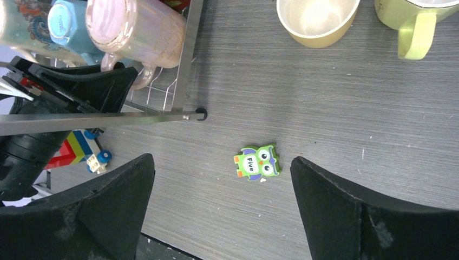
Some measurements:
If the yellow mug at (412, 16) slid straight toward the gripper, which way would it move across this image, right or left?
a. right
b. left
b
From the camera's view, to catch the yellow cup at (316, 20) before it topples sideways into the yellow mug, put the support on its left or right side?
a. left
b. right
b
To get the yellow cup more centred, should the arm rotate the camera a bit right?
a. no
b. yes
b
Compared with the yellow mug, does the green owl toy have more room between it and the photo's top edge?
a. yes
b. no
a
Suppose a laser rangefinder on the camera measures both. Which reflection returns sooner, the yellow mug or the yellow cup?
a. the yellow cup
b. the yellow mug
b
